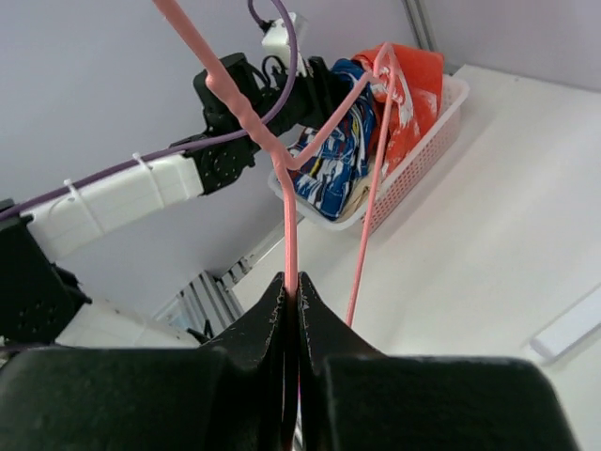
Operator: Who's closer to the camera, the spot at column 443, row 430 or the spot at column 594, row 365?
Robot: The spot at column 443, row 430
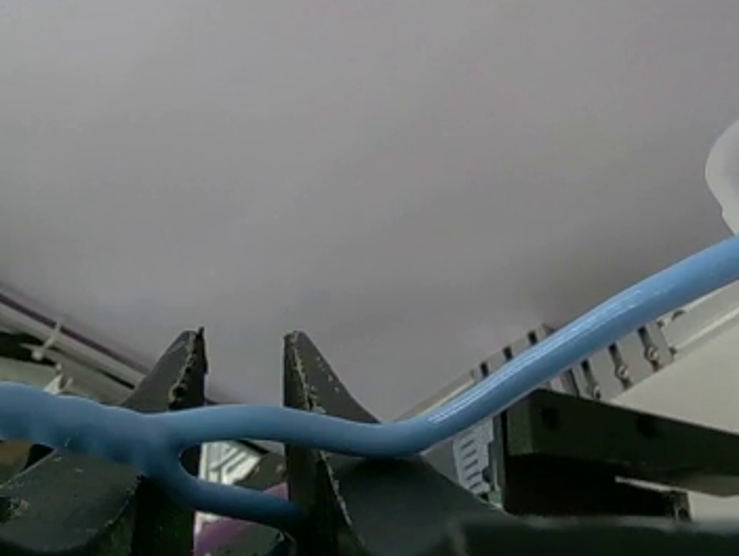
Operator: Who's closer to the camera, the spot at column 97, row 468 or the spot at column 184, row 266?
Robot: The spot at column 97, row 468
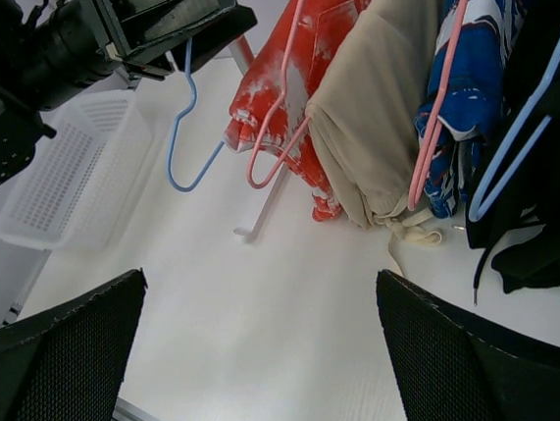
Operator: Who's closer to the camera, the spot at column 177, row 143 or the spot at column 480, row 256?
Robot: The spot at column 480, row 256
